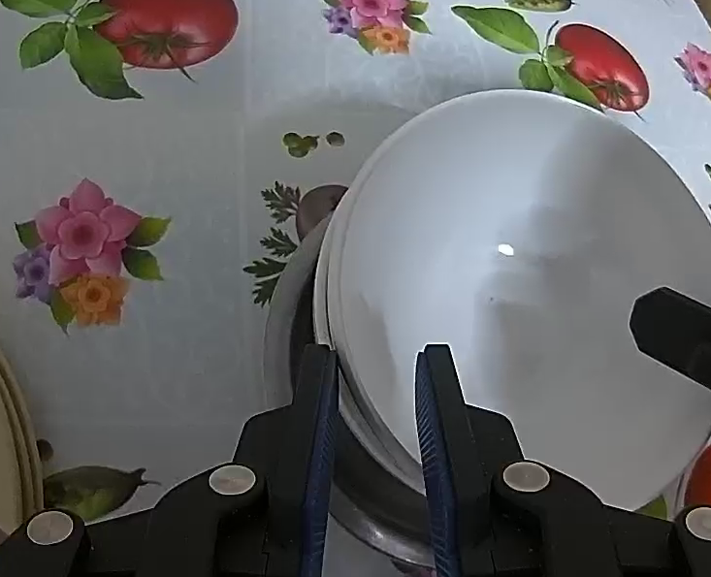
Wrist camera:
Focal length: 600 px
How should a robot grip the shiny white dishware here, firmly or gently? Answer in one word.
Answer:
Gently
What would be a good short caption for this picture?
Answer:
Robot gripper reaching for white dishware
Measure the straight-line distance from the spot near [201, 143] to point [518, 231].
Answer:
12.9 cm
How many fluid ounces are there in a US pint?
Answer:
There are 16 US fluid ounces in one US pint.
So how far away from us is the white bowls near [529, 279] in this picture?
Answer:
17.9 cm
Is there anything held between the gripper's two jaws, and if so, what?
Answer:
Possibly the white dish's rim
Depth of the spot near [201, 143] from the viewer?
Answer:
22.8 cm
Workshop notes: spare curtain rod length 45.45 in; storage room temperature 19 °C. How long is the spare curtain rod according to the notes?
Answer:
45.45 in
